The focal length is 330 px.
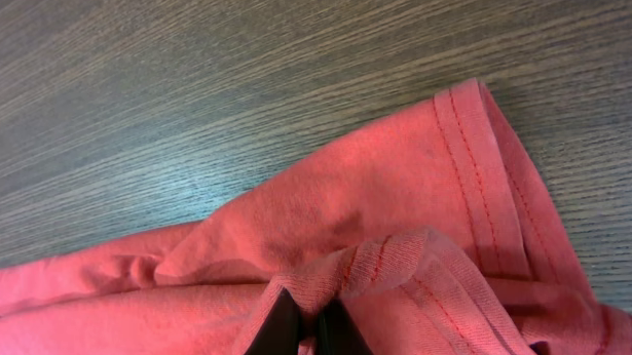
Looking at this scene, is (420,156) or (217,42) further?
(217,42)

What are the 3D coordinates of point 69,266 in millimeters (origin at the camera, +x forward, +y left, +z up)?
(189, 142, -51)

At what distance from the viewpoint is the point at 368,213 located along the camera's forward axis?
0.128 m

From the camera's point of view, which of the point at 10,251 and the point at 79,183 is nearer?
the point at 79,183

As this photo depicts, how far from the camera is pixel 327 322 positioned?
0.069 metres

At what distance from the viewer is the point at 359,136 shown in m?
0.129

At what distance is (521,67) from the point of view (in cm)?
12.1

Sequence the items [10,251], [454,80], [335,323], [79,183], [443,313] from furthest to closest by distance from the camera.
[10,251] > [79,183] > [454,80] > [443,313] > [335,323]

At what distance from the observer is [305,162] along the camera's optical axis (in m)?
0.139

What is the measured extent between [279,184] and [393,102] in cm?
5.8

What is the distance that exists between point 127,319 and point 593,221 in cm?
20.4

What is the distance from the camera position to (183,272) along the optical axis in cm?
15.9

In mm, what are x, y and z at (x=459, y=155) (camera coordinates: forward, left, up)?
(114, -49, 8)

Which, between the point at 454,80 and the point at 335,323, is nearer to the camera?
the point at 335,323

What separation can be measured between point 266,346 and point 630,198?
125mm

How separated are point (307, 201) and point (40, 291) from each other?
0.187 m

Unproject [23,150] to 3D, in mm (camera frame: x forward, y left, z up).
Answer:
(230, 205, 19)

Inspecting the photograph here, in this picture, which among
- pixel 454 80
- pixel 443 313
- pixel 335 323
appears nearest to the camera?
pixel 335 323

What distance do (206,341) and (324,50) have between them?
0.143m

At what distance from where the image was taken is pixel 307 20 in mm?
153

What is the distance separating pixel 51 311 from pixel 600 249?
26.5cm

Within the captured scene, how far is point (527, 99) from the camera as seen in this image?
12.0 centimetres

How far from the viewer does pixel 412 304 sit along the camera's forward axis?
0.110 metres
